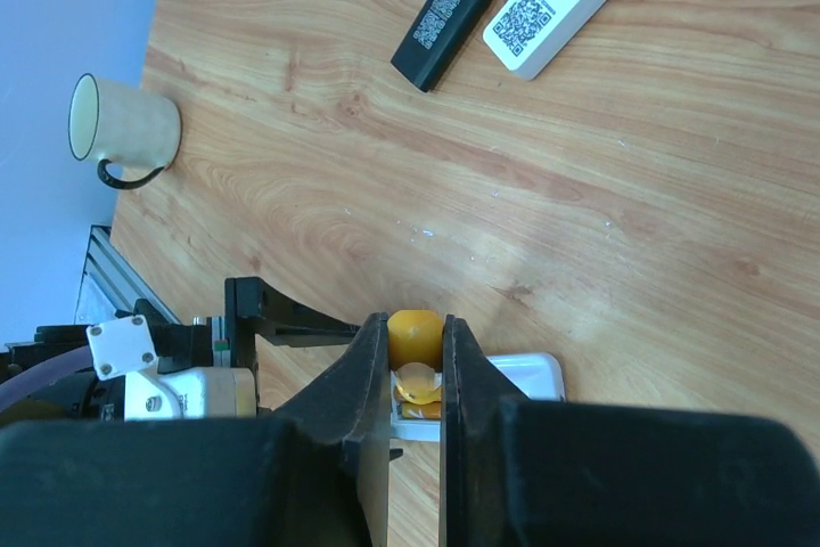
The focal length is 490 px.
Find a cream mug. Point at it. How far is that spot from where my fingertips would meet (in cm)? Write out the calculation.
Where the fingertips would meet: at (394, 330), depth ≈ 14.9 cm
Cream mug: at (125, 120), depth ≈ 49.3 cm
Forward = object depth − fingertip depth = 49.3 − 14.9 = 34.4 cm
Right of the fingertips ≈ -28.7 cm
Down from the fingertips ≈ -17.1 cm
Distance = √(forward² + right² + down²) = √(34.4² + (-28.7)² + (-17.1)²) = 48.0 cm
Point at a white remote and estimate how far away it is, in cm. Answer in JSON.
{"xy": [534, 25], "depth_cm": 25.2}
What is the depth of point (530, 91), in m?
0.276
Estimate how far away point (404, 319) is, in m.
0.133
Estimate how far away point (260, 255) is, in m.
0.441
